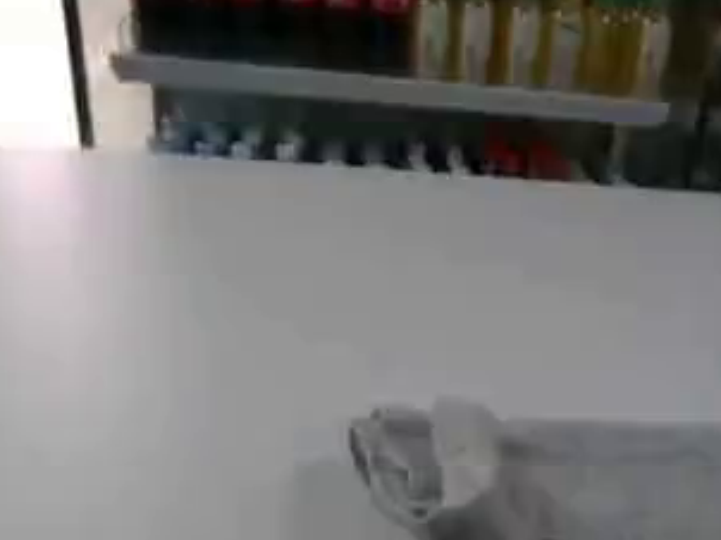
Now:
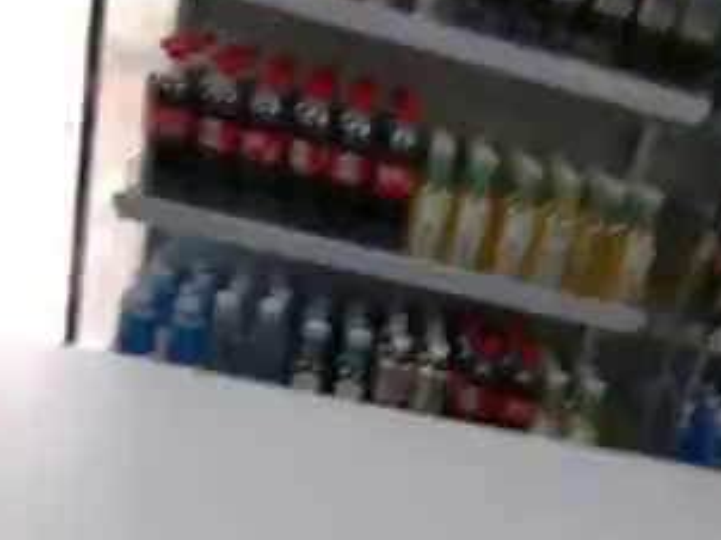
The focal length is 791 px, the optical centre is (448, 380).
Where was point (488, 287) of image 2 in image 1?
[502, 100]
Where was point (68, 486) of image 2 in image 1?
[83, 244]
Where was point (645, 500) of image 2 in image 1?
[666, 222]
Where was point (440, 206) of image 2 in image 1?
[440, 18]
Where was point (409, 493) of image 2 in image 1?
[421, 230]
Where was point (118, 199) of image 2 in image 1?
[115, 61]
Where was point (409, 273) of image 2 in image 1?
[419, 96]
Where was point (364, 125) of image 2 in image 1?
out of view
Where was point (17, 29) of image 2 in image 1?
out of view
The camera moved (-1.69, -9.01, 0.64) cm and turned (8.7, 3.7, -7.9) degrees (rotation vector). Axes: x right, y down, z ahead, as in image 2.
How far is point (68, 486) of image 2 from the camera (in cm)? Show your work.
In image 1: (83, 244)
Lens distortion: small
Corrected for the turn = (83, 244) rotated by (-8.7, -3.7, 7.9) degrees = (41, 310)
Shift in y = 310 - 486 = -176 px
Pixels from centre = 310 - 380 = -70 px
Depth = (focal length * move down - pixels from centre * move ahead) / shift = (791 * (-9.01) - (-70) * 0.64) / (-176) = (-7126.91 - (-44.8)) / (-176) = -7082.11 / (-176) = 40.2 cm
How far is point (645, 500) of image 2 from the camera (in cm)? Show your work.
In image 1: (666, 222)
Lens distortion: small
Corrected for the turn = (666, 222) rotated by (-8.7, -3.7, 7.9) degrees = (620, 372)
Shift in y = 372 - 500 = -128 px
Pixels from centre = 372 - 380 = -8 px
Depth = (focal length * move down - pixels from centre * move ahead) / shift = (791 * (-9.01) - (-8) * 0.64) / (-128) = (-7126.91 - (-5.12)) / (-128) = -7121.79 / (-128) = 55.6 cm
